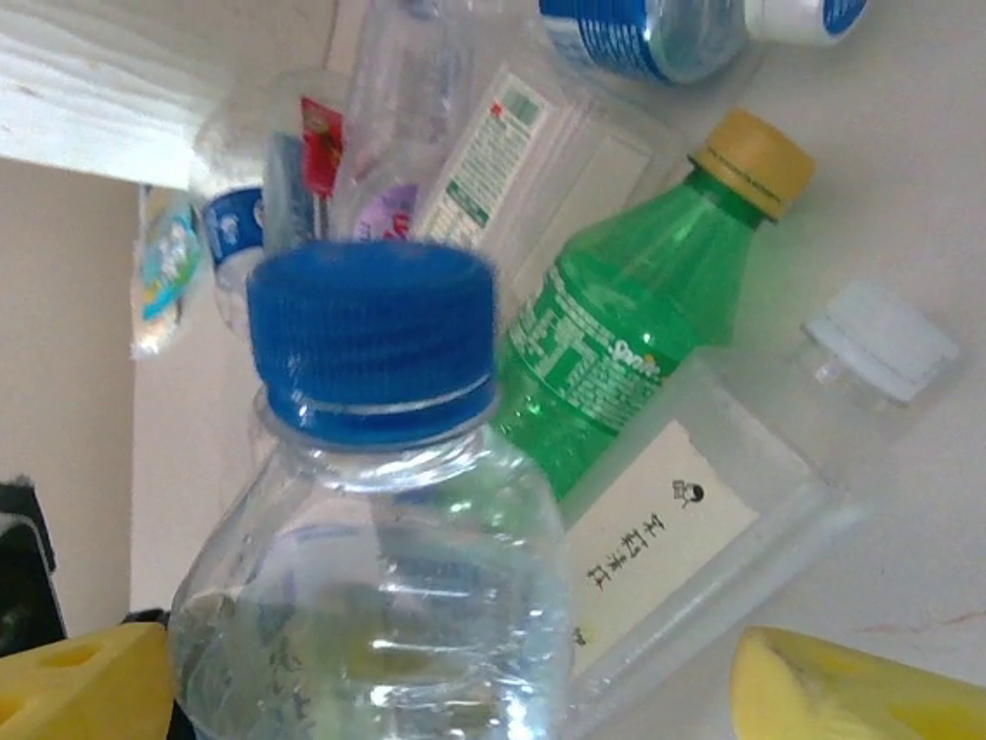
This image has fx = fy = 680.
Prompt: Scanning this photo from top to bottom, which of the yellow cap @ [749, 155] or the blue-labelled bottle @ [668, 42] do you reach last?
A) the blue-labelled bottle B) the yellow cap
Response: B

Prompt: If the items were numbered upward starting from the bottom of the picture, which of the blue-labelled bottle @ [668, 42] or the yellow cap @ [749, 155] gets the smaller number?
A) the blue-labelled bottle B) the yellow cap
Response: B

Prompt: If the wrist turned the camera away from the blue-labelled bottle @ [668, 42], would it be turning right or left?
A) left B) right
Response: A

